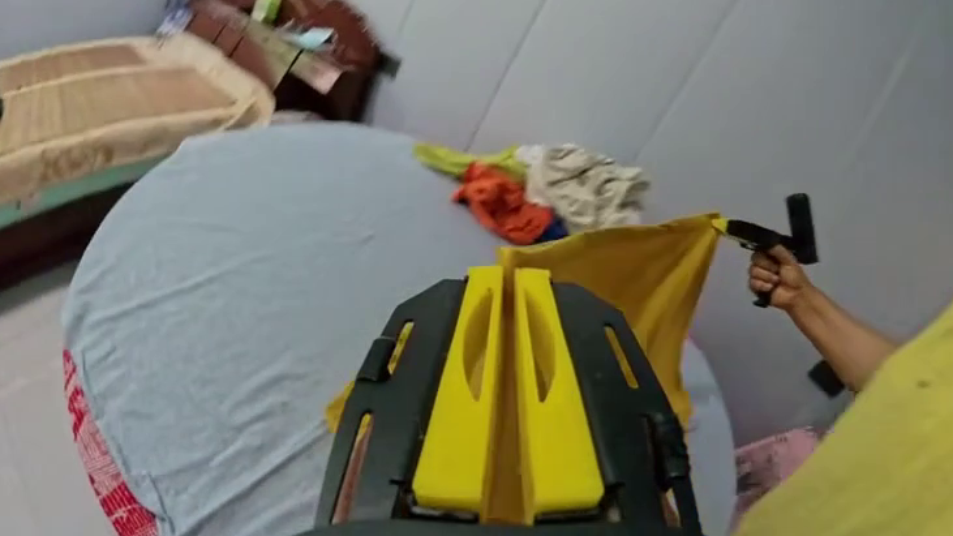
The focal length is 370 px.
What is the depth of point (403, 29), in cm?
150.3
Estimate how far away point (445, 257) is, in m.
0.824
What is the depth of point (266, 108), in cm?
155.0
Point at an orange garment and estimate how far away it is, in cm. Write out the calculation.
Pixel: (494, 198)
Opposite edges: (483, 226), (520, 184)
Span in the image = √((520 − 483)² + (226 − 184)²) = 56 px
Real span ≈ 16.1 cm
Depth = focal length × real span ÷ span in the image = 370 × 16.1 ÷ 56 = 106.4 cm
